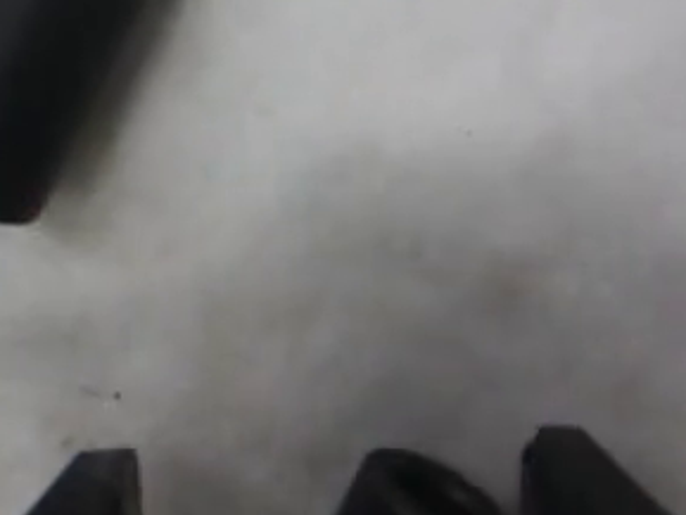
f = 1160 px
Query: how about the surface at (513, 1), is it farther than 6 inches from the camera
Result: no
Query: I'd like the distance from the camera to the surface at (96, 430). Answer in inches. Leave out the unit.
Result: 4.8
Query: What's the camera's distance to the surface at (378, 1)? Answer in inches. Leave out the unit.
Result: 4.4
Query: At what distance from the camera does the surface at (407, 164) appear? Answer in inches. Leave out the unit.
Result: 4.5
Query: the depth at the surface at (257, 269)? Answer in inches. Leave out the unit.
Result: 4.6
